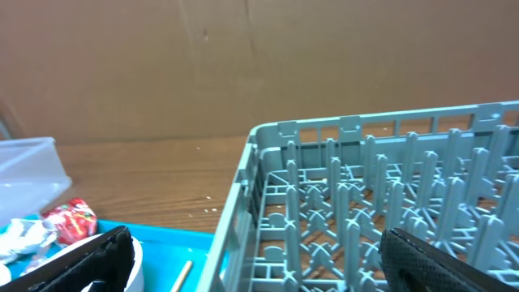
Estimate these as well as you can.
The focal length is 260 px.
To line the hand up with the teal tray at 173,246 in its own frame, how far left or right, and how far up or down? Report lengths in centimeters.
11.1 centimeters left / 19.5 centimeters down

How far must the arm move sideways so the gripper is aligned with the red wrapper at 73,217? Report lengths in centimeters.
27.5 centimeters left

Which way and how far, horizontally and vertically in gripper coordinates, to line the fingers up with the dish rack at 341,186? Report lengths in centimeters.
8.4 centimeters right / 7.6 centimeters down

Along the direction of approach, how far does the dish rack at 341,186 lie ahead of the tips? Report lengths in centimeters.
15.1 centimeters

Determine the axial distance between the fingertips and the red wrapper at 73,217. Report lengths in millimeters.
234 millimeters

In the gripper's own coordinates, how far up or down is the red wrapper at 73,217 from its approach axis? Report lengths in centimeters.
18.9 centimeters down

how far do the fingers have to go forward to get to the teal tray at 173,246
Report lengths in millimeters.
186 millimeters

